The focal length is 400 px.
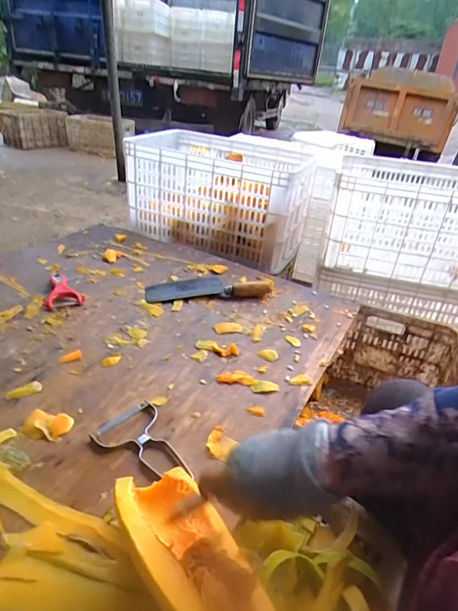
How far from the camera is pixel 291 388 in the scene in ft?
2.114

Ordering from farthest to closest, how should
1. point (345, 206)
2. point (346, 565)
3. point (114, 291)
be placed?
point (345, 206) > point (114, 291) > point (346, 565)

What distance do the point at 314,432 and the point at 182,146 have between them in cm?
131.4

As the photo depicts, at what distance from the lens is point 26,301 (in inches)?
31.61

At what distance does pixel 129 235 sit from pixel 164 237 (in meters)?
0.163

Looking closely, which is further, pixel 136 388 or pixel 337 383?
pixel 337 383

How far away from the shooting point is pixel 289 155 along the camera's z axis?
1321 millimetres

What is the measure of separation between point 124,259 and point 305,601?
773 mm

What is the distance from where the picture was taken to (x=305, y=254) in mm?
1726

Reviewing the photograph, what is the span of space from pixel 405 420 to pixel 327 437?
0.063 m

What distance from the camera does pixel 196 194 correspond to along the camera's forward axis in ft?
3.757

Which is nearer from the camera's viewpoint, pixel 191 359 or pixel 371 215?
pixel 191 359

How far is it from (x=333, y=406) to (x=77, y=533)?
0.829 metres

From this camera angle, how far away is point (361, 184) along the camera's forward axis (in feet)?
3.591

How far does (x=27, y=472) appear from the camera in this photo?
0.479 metres

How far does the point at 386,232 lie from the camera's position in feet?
3.970

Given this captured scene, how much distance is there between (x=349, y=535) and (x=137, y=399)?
34.6 centimetres

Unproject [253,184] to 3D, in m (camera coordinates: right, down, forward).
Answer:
(0.065, -0.321, 1.057)

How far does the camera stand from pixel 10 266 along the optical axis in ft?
2.991

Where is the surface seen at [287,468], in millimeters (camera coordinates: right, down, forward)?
(49, 135, 331)

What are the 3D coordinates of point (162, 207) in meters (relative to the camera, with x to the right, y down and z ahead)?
(-0.202, -0.296, 1.208)

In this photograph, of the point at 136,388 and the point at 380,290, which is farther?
the point at 380,290

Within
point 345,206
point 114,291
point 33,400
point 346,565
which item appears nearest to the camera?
point 346,565
